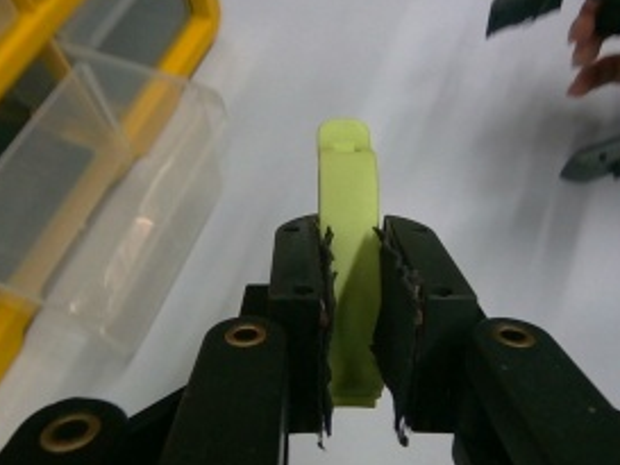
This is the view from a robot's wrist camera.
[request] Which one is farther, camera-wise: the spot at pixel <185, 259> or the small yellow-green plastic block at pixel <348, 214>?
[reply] spot at pixel <185, 259>
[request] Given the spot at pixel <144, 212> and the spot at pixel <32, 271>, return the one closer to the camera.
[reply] spot at pixel <144, 212>
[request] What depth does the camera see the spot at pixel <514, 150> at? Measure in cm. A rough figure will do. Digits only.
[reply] 33
